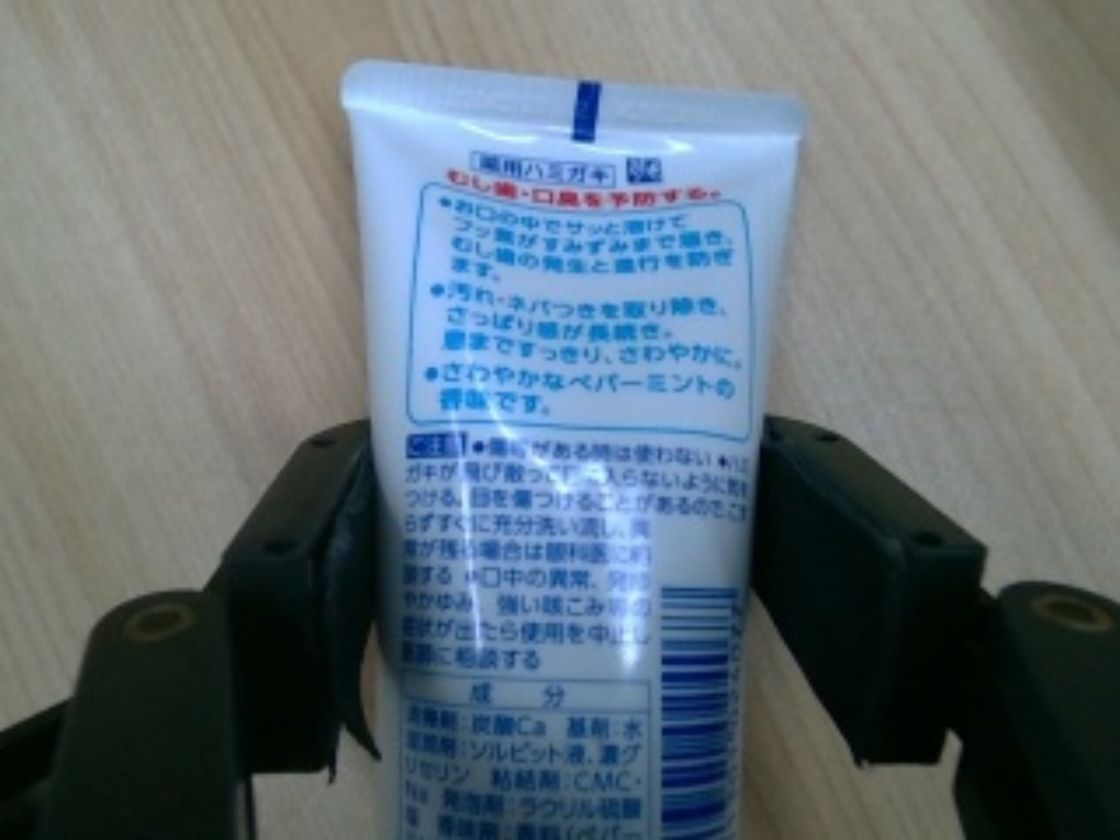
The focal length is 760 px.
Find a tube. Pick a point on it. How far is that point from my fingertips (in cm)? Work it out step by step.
Where the fingertips would meet: at (566, 463), depth ≈ 11.2 cm
Tube: at (572, 351), depth ≈ 8.0 cm
Ahead = object depth − fingertip depth = 8.0 − 11.2 = -3.2 cm
Right of the fingertips ≈ -0.2 cm
Down from the fingertips ≈ -1.4 cm
Distance = √(ahead² + right² + down²) = √((-3.2)² + (-0.2)² + (-1.4)²) = 3.5 cm
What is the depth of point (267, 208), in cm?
11.0
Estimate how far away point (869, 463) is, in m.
0.080
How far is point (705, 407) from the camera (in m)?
0.080
